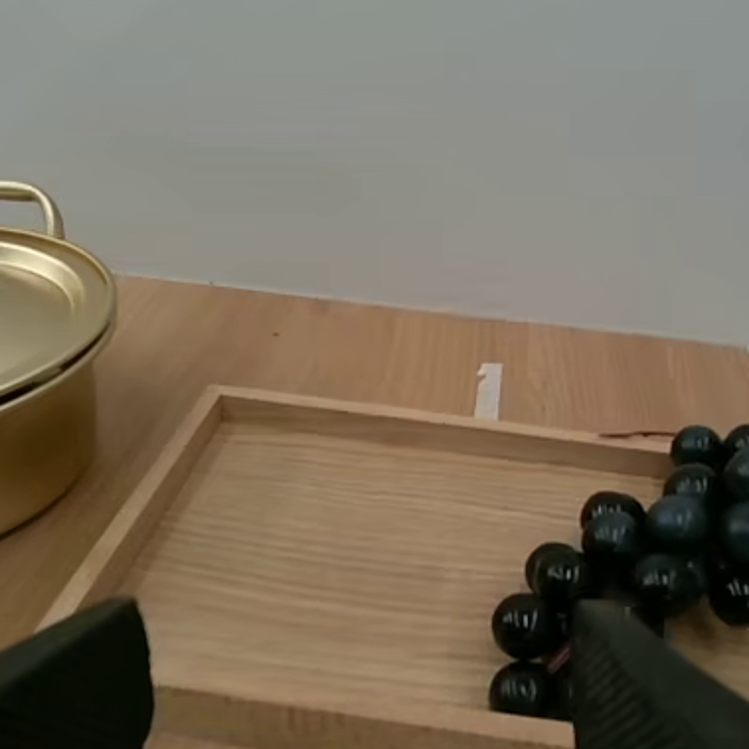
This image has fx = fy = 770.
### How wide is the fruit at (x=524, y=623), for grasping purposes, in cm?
2.0cm

